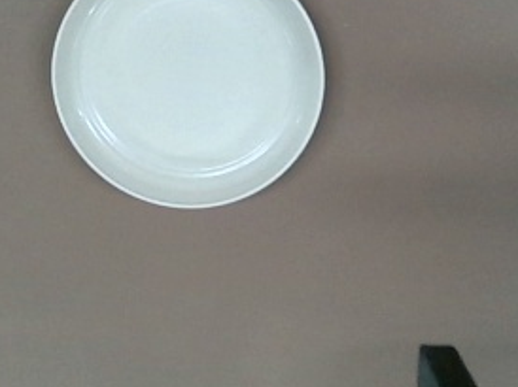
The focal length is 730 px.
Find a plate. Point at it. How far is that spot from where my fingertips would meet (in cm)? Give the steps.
Where the fingertips would meet: at (209, 361), depth ≈ 16.4 cm
Plate: at (188, 65), depth ≈ 55.3 cm
Forward = object depth - fingertip depth = 55.3 - 16.4 = 38.9 cm
Right of the fingertips ≈ -4.2 cm
Down from the fingertips ≈ -8.3 cm
Straight-line distance = √(forward² + right² + down²) = √(38.9² + (-4.2)² + (-8.3)²) = 40.0 cm
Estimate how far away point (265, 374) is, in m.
0.628
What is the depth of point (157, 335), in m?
0.619
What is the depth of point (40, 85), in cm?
56.2
